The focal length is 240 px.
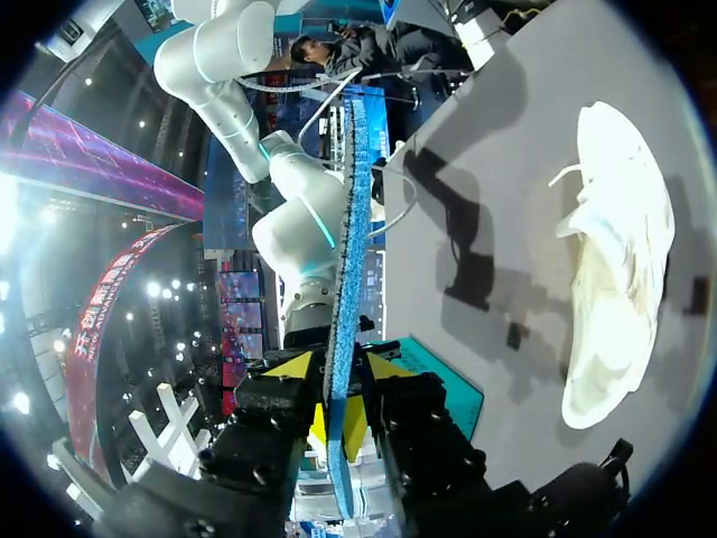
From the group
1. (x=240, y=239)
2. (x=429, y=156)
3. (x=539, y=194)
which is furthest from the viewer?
(x=240, y=239)

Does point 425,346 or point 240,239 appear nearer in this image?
point 425,346

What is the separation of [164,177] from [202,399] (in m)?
5.755

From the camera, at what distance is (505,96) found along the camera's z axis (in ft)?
0.797

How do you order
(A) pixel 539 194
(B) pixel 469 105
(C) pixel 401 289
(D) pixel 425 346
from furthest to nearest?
(C) pixel 401 289 → (D) pixel 425 346 → (B) pixel 469 105 → (A) pixel 539 194

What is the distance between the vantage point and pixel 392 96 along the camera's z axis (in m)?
2.171

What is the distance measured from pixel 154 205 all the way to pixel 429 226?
4.604 m

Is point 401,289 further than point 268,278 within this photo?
No

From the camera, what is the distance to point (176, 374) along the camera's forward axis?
13.795 ft

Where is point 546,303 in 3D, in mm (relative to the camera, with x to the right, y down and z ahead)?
(260, 47, 235)

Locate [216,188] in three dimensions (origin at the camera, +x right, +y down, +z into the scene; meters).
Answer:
(-1.500, -0.886, 2.235)

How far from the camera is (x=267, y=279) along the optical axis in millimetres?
6123

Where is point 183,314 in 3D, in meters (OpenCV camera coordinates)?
(-4.146, 1.134, 4.702)

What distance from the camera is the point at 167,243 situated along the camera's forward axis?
4.146 m

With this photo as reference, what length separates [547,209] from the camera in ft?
0.740

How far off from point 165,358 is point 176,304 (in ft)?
4.405

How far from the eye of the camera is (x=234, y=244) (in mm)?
2339

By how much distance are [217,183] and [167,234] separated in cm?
326.0

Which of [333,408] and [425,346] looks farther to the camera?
[425,346]

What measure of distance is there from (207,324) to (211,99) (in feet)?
22.466

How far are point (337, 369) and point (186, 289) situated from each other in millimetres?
6301

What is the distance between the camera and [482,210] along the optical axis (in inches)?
14.54

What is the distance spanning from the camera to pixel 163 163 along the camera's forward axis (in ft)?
11.374
